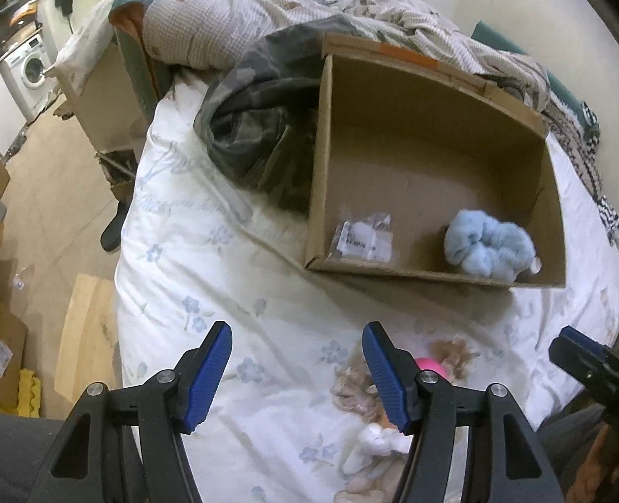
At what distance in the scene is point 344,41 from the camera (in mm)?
285

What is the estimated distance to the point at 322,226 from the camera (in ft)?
0.492

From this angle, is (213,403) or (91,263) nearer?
(213,403)

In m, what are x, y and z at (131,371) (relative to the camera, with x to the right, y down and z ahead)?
(-0.156, 0.106, 0.170)

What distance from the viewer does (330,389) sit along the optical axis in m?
0.193

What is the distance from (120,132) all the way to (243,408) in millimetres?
892

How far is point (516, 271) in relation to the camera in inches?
7.55

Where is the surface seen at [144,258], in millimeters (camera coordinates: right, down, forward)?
(-165, 6, 221)

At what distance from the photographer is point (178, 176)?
0.875ft

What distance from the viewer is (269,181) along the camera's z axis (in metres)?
0.248

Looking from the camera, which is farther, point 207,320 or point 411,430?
point 207,320

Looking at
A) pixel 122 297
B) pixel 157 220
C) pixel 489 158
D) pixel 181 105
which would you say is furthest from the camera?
pixel 181 105

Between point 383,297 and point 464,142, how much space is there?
22.5 centimetres

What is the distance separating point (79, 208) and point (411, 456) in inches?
47.83

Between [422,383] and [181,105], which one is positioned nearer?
[422,383]

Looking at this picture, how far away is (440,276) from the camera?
0.515ft

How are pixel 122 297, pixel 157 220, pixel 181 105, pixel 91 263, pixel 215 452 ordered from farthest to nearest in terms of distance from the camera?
pixel 91 263, pixel 181 105, pixel 157 220, pixel 122 297, pixel 215 452

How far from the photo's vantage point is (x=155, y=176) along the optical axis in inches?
10.61

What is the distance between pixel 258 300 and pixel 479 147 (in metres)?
0.323

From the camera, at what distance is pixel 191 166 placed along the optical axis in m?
0.272

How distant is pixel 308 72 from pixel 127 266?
1.119 ft

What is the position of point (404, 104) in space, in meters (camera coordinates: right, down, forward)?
(0.100, -0.153, 0.225)

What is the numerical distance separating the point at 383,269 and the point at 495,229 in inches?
6.43
